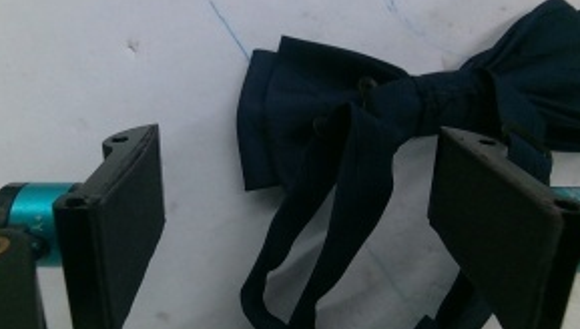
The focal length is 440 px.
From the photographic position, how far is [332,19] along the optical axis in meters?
0.147

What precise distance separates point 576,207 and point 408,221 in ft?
0.205

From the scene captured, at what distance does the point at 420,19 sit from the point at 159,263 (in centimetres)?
11.5

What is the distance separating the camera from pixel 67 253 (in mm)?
66

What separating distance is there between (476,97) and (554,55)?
0.029 meters

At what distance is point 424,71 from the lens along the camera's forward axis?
142 mm

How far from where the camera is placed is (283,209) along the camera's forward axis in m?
0.099

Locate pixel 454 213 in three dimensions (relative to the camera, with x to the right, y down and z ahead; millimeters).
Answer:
(34, 10, 94)

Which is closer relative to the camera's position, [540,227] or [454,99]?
[540,227]

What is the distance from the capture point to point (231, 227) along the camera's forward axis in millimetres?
128

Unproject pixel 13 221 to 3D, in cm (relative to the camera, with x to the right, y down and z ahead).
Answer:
(-4.8, 1.0, 7.1)

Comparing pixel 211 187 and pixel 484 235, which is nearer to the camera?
pixel 484 235

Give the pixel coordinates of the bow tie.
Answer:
(442, 91)

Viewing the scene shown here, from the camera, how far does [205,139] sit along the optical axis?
134mm

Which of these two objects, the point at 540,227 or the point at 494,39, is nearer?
the point at 540,227

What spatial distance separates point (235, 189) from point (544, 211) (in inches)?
3.27

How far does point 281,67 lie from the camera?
13.5 cm

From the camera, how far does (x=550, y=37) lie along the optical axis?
0.120m
